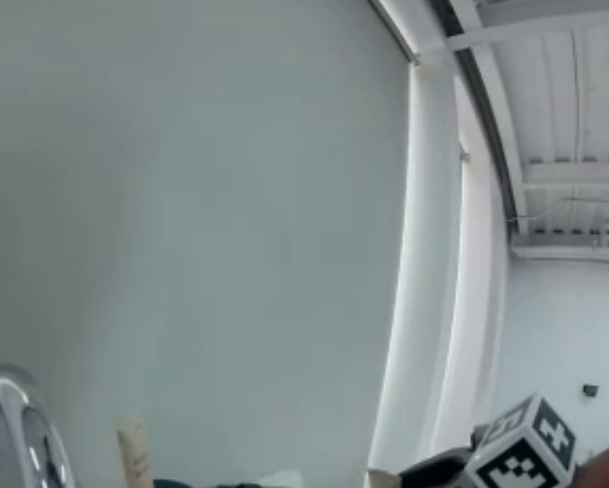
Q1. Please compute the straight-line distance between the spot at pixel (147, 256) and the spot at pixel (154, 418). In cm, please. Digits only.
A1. 26.0

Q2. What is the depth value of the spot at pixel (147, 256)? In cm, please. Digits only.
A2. 44.5

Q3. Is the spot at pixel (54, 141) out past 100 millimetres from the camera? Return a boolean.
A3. True

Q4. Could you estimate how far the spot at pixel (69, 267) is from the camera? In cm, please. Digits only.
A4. 34.9

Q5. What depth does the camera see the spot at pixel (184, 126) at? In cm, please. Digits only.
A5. 52.4

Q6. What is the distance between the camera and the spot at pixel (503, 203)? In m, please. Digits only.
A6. 2.936

